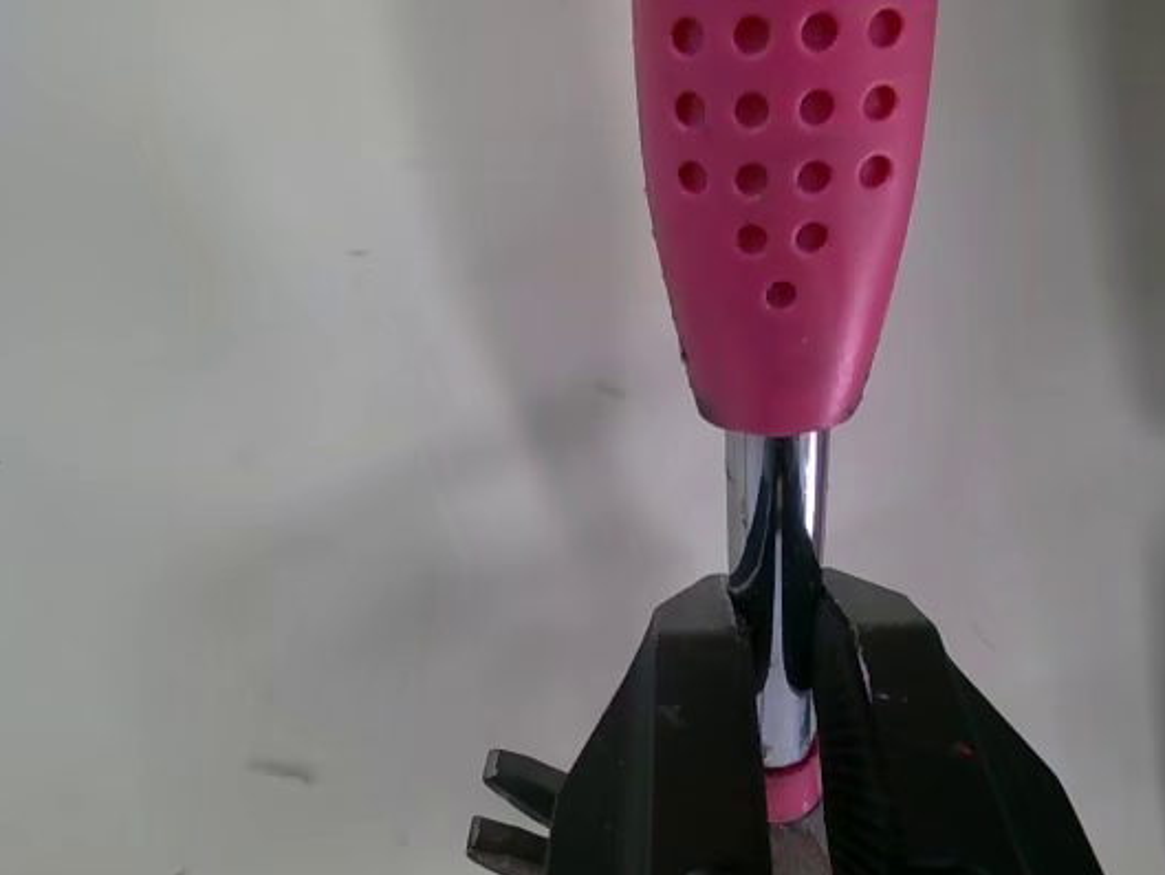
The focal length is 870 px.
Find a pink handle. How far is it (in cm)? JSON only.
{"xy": [780, 111], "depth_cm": 6.7}
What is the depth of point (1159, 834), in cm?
17.0
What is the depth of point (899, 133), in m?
0.07
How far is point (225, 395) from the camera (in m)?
0.10
